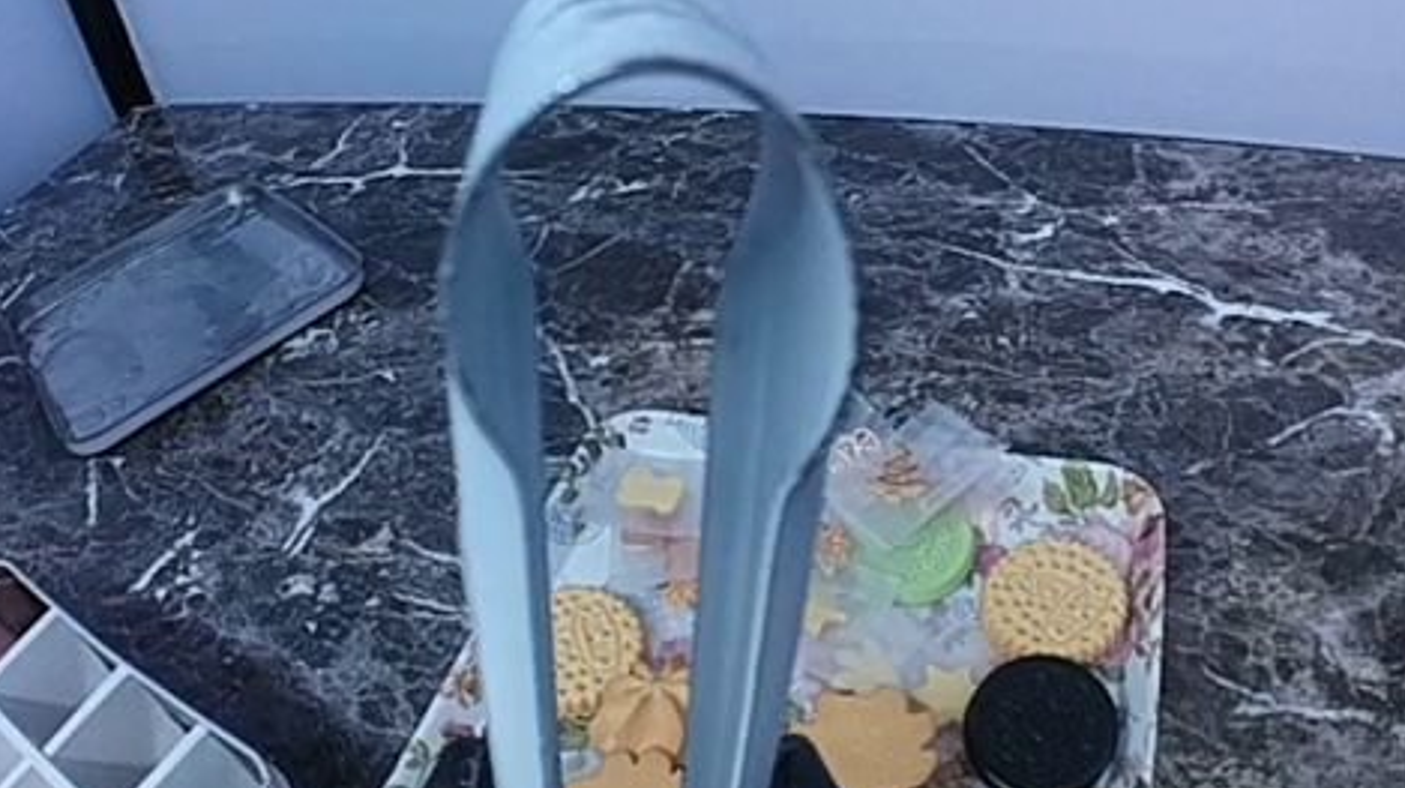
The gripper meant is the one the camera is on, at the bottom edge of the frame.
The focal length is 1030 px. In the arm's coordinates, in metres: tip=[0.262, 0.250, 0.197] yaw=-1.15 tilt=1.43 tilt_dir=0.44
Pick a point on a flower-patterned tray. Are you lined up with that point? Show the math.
Flower-patterned tray: at (1094, 504)
Spot straight below the gripper: (629, 780)
Offset right in the image: about 0.131 m
Offset up in the image: about 0.168 m
Image right, in the arm's axes = (cos(yaw), sin(yaw)) = (cos(-1.15), sin(-1.15)) = (0.408, -0.913)
Image up, in the arm's axes = (-sin(yaw), cos(yaw)) = (0.913, 0.408)
Move = offset right * image right + offset up * image up = 0.131 * (0.408, -0.913) + 0.168 * (0.913, 0.408) = (0.207, -0.051) m
New position = tip + move = (0.262, 0.250) + (0.207, -0.051) = (0.469, 0.199) m
Length of the move = sqrt(0.207^2 + (-0.051)^2) = 0.213 m
Lined up (within 0.02 m)? 0.213 >= 0.02, so no
